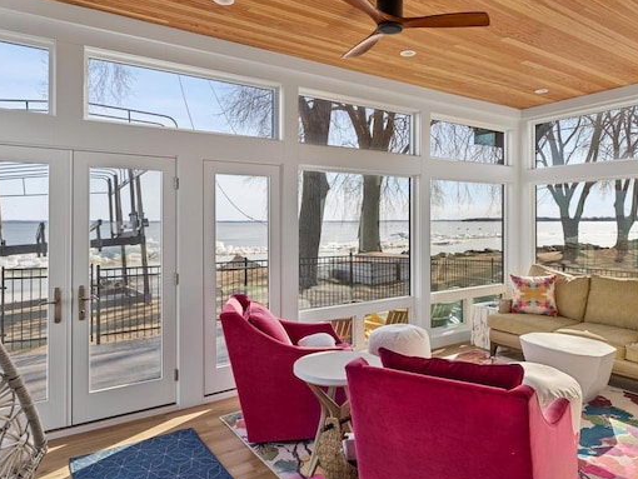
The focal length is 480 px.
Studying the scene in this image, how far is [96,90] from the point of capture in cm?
369

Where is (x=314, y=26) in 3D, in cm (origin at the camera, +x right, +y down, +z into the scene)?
(-3, -167, 372)

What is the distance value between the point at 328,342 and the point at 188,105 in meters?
2.27

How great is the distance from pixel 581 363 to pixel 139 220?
11.8ft

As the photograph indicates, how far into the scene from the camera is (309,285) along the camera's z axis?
4735 millimetres

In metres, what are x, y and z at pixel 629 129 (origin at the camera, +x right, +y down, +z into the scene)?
(3.58, -1.27, 5.28)

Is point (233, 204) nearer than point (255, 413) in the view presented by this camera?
No

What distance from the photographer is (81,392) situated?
366 cm

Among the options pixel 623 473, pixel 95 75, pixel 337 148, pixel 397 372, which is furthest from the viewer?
pixel 337 148

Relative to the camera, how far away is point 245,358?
327 cm

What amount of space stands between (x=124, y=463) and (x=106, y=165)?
205 centimetres

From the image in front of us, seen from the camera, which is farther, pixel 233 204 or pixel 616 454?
pixel 233 204

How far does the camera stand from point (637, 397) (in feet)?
13.1

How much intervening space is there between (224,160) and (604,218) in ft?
14.6

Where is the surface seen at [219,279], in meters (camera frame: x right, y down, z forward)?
(-0.85, 0.34, 4.23)

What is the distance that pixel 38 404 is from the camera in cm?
353

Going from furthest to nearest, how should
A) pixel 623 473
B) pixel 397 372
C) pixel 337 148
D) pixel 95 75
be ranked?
pixel 337 148
pixel 95 75
pixel 623 473
pixel 397 372

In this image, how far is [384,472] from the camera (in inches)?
80.9

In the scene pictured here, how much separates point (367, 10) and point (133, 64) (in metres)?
2.03

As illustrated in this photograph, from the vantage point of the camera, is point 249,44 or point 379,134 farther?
point 379,134

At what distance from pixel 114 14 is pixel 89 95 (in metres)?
0.63

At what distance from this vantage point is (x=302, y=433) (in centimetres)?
335

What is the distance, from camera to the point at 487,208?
20.5 feet
